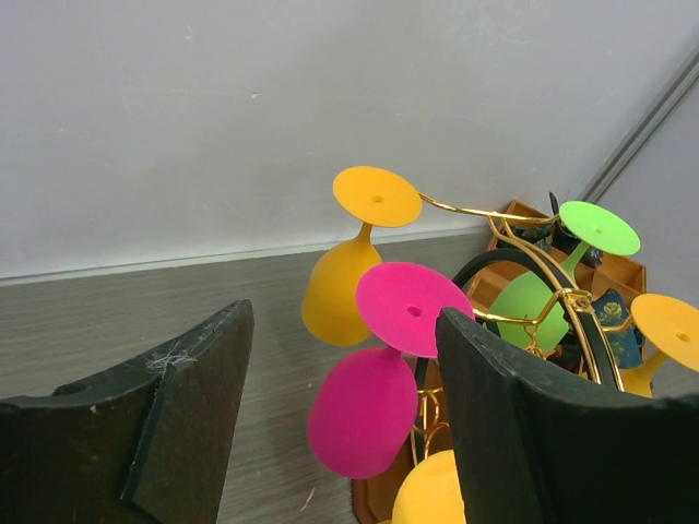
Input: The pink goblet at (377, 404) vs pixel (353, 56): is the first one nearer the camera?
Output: yes
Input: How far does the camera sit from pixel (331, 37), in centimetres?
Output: Pixel (331, 37) sits about 45.7 centimetres away.
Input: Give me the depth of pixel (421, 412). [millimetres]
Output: The camera is 476 millimetres from pixel (421, 412).
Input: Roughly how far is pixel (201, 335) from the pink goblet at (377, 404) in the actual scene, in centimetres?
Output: That's roughly 21.2 centimetres.
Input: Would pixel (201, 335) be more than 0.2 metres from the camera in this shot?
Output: no
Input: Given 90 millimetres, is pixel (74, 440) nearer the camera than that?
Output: yes
